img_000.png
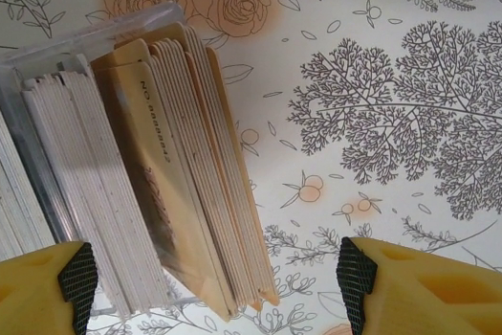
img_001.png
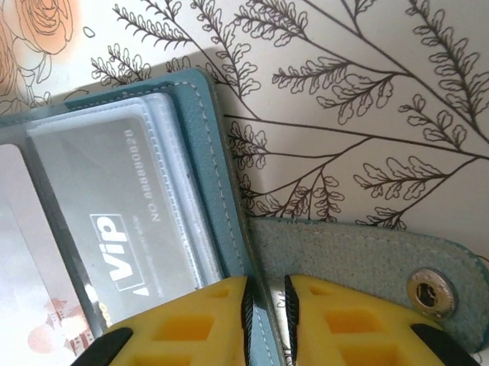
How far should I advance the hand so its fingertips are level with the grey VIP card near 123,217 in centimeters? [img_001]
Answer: 1.2 cm
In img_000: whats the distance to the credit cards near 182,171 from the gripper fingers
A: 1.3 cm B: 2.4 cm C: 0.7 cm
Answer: B: 2.4 cm
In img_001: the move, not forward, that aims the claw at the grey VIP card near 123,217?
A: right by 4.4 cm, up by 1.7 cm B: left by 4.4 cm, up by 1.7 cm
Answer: B: left by 4.4 cm, up by 1.7 cm
